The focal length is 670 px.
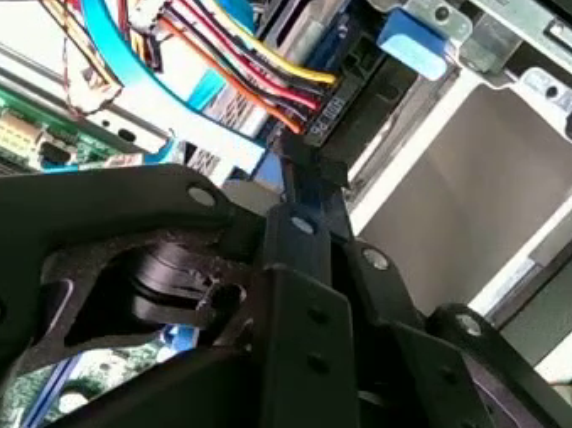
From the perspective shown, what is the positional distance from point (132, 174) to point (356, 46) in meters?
0.080

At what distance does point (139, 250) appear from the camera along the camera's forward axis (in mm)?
107

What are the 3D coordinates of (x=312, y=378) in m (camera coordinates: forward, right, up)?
(0.081, 0.003, -0.020)

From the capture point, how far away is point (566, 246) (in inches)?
7.04

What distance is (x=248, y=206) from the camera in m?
0.126

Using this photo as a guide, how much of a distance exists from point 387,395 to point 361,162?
3.74 inches

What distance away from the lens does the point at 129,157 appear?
0.315 m

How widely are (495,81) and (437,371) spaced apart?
97mm

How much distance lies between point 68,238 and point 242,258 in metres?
0.036

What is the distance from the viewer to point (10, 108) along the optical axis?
30.5cm

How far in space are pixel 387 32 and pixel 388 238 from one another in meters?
0.158

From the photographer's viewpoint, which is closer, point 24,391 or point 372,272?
point 372,272

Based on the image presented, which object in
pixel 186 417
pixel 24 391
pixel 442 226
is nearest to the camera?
pixel 186 417

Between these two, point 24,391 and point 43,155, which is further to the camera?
point 24,391

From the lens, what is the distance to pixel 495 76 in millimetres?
170

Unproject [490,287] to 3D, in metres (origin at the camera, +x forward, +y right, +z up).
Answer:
(0.187, 0.057, -0.020)

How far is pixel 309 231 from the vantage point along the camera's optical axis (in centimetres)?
12.5

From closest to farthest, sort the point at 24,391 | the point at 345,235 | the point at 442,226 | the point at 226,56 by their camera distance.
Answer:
the point at 345,235
the point at 226,56
the point at 442,226
the point at 24,391

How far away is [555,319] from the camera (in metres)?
0.186

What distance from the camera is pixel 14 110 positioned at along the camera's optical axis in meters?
0.305

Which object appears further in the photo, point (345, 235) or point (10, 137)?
point (10, 137)

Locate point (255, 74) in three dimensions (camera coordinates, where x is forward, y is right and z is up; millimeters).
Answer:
(168, -8, 35)

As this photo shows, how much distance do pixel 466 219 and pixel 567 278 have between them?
7.4 centimetres
